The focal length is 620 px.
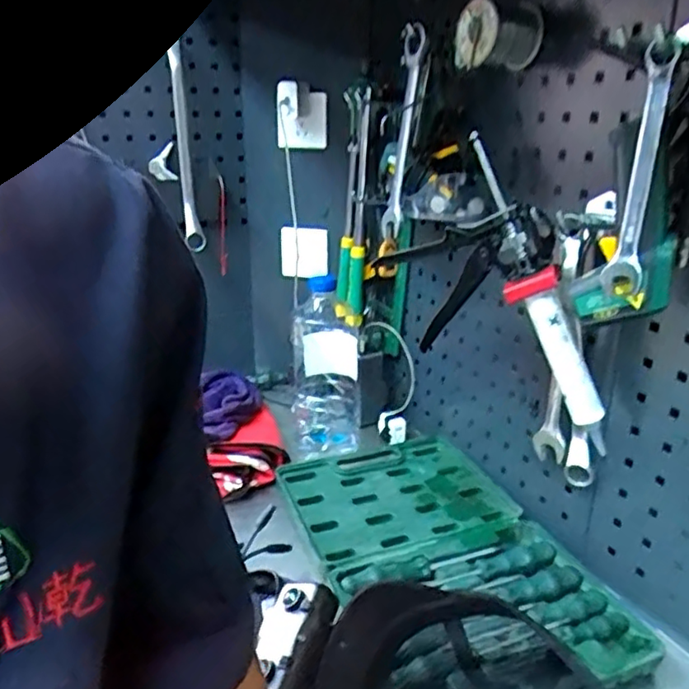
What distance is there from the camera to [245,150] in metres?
1.032

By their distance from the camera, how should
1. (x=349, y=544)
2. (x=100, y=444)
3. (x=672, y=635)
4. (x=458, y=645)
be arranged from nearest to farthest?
1. (x=100, y=444)
2. (x=458, y=645)
3. (x=672, y=635)
4. (x=349, y=544)

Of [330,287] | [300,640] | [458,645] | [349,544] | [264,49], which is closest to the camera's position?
[300,640]

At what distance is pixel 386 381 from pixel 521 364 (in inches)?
11.78

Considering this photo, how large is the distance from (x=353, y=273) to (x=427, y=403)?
23.2 cm

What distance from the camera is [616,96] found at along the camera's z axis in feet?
1.737

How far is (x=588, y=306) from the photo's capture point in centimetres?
54.0

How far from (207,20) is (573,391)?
0.775m

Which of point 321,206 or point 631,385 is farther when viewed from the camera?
point 321,206

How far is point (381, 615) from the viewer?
523mm

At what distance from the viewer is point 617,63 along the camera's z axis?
1.686ft

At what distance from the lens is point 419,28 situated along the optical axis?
0.689 m

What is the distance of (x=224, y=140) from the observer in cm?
103.7

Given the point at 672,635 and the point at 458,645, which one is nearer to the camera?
the point at 458,645

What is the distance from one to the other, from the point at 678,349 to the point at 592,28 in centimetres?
29.5

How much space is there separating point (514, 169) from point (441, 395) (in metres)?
0.365

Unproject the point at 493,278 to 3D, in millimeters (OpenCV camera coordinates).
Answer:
(190, -84, 795)

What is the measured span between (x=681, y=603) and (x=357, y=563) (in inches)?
12.87

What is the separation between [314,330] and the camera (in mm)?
856

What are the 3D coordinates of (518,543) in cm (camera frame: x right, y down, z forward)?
(20.1, 23.0, 72.1)

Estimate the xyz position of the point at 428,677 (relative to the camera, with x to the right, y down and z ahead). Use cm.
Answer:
(7.6, 29.9, 56.0)

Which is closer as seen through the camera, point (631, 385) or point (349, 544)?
point (631, 385)

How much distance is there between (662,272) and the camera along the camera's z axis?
49.8 centimetres
